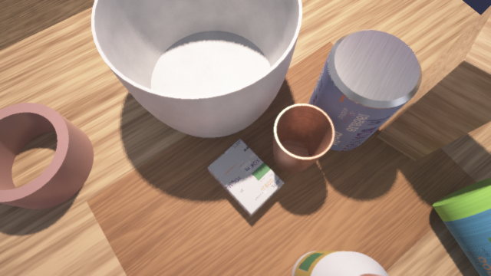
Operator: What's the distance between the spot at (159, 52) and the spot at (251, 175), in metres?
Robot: 0.192 m
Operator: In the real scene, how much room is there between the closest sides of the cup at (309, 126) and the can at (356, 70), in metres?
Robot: 0.004 m
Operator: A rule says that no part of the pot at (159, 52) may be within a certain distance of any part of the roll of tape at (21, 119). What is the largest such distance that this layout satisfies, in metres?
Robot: 0.068 m
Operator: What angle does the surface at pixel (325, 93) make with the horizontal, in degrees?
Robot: 90°
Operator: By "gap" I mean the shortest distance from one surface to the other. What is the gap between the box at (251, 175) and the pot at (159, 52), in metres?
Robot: 0.010 m
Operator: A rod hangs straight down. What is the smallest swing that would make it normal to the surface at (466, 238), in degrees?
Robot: 82°
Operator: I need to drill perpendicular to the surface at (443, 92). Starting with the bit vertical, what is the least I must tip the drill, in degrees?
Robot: 90°
